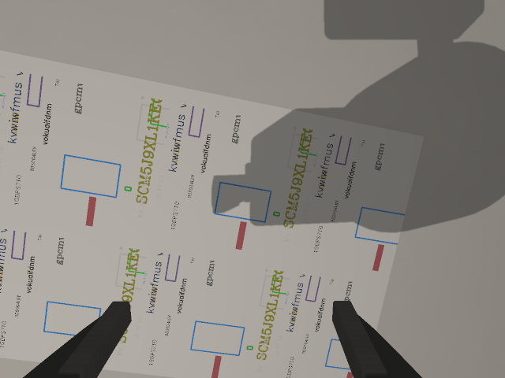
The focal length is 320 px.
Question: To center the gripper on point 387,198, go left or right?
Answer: Right!

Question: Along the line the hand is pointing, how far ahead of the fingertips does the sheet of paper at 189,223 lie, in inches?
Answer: Roughly 4.1 in ahead of the tips.

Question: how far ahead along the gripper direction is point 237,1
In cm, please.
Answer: I'd say 12.0 cm.

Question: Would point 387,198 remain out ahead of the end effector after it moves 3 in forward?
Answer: yes

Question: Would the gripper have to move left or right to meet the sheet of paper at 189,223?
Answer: Hmm, left.

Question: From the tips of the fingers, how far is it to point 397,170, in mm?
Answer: approx 168 mm

